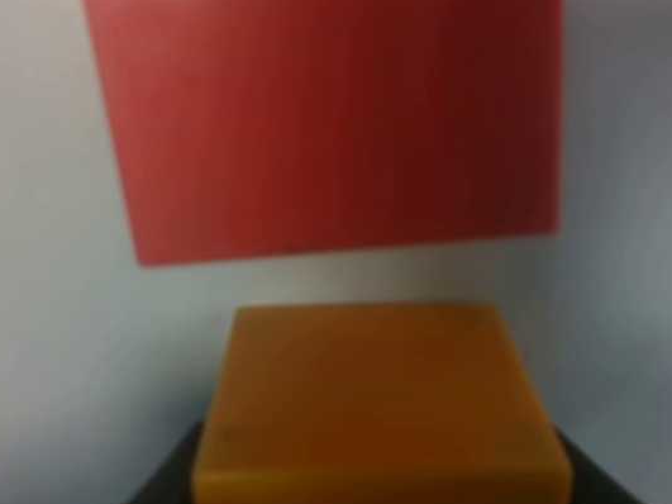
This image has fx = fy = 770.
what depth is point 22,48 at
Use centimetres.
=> 12.4 cm
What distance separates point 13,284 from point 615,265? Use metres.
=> 0.108 m
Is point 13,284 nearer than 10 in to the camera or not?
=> Yep
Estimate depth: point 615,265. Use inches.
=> 5.6 in
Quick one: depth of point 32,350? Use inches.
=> 5.5 in
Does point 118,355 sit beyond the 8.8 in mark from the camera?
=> Nope
